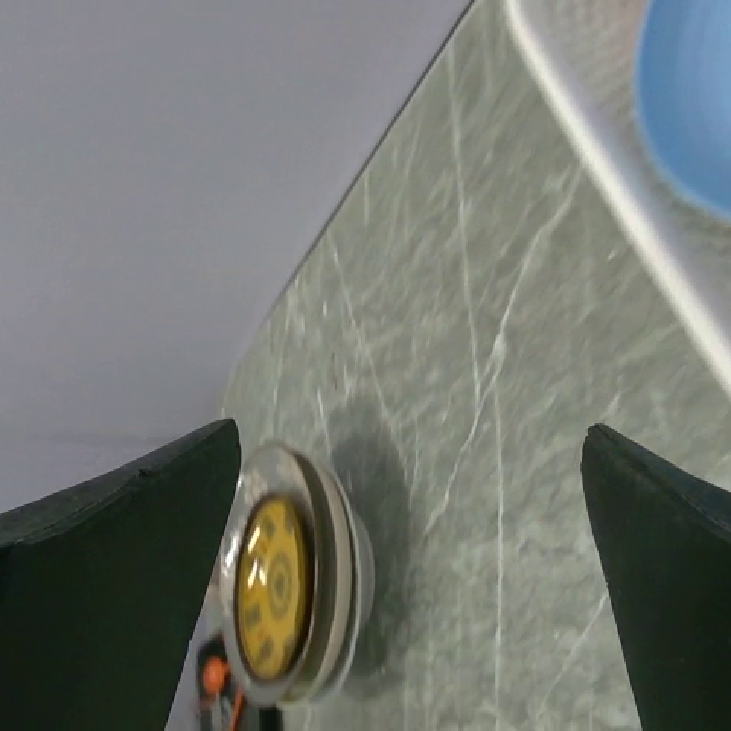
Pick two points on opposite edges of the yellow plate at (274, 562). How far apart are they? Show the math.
Physical size ≈ 14.2 cm
Opposite edges: (273, 497), (273, 679)
Size in pixels = 679 − 497 = 182 px
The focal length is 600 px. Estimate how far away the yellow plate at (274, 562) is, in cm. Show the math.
Distance from the camera = focal length × physical size ÷ size in pixels = 600 × 14.2 ÷ 182 = 46.8 cm
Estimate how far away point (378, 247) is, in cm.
56.6
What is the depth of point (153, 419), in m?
0.984
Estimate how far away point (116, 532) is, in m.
0.093
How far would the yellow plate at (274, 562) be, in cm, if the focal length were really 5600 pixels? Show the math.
Distance from the camera = focal length × physical size ÷ size in pixels = 5600 × 14.2 ÷ 182 = 436.9 cm
